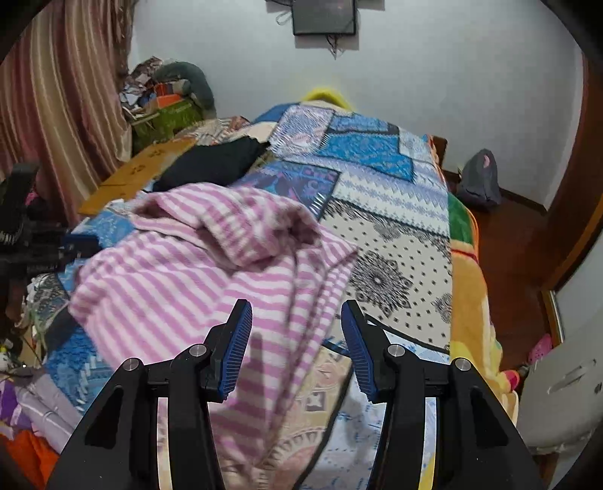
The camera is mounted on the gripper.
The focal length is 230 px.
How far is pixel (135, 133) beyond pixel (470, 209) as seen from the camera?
20.0 cm.
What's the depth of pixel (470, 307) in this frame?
25.3 cm.
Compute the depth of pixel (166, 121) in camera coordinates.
128.9 cm.
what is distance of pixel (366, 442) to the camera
14.1 cm.
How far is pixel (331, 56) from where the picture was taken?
110.0 cm.
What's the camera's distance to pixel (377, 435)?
14.6 cm.
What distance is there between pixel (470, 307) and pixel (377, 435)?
22.2 cm.
